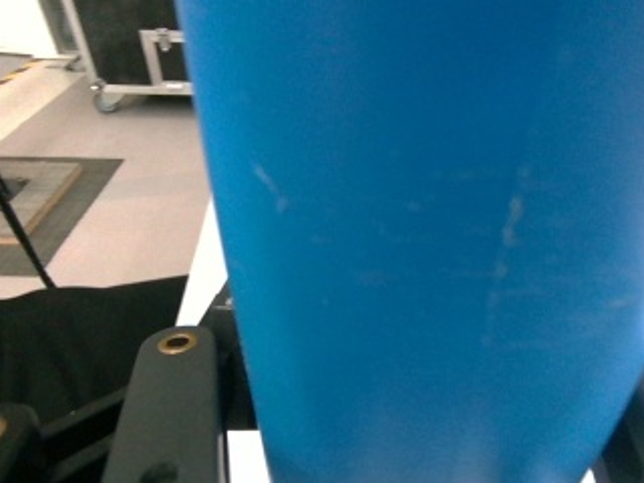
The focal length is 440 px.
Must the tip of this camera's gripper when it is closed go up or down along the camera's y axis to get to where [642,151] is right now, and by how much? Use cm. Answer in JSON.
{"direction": "up", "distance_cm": 1.6}

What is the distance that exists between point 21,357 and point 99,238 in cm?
106.1

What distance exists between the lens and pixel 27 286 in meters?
1.128

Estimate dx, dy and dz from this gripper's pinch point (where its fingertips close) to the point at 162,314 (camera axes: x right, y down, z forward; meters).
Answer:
(-0.145, 0.052, 0.251)

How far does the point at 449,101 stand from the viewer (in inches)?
1.35

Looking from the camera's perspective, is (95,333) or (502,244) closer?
(502,244)

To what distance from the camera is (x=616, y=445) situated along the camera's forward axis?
0.066 meters

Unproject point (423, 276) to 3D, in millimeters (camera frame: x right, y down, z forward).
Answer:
(10, 4, 43)

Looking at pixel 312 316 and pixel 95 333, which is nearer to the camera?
pixel 312 316

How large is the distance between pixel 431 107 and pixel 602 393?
0.149 feet

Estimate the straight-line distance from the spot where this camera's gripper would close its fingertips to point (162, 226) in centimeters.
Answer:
131.2

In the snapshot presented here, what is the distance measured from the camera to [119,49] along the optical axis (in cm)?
170.8

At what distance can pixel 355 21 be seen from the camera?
33 mm

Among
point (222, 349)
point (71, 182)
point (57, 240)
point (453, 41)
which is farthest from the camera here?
point (71, 182)

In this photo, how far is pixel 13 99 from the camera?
2012 millimetres

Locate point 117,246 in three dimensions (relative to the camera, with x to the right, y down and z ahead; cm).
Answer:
(-57.2, 1.4, 125.4)

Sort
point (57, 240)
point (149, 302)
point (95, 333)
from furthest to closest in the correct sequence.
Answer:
point (57, 240) → point (149, 302) → point (95, 333)

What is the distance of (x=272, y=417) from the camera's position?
6.4 cm

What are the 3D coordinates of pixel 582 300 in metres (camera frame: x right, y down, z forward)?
(0.027, 0.006, 0.044)

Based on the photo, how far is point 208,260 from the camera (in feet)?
0.859

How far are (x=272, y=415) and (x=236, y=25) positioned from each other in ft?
0.168

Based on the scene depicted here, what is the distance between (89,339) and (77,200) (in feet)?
4.158

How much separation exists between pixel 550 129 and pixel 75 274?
1.310m

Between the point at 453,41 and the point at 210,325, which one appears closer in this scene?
the point at 453,41

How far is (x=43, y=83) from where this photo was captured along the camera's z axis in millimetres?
2173

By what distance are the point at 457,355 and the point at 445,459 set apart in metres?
0.021

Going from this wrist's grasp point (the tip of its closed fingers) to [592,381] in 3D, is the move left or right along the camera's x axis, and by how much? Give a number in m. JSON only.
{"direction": "right", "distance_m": 0.019}
